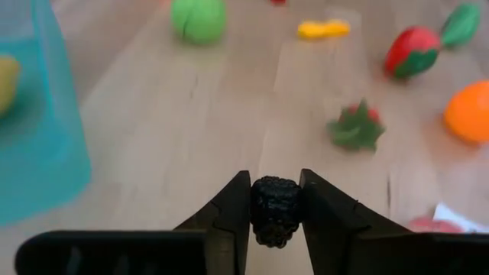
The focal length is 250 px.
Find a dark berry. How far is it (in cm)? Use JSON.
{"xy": [276, 211], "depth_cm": 8.3}
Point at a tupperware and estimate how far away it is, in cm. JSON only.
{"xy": [34, 145], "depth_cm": 15.5}
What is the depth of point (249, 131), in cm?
18.2
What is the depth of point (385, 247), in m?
0.04
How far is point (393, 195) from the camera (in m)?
0.17
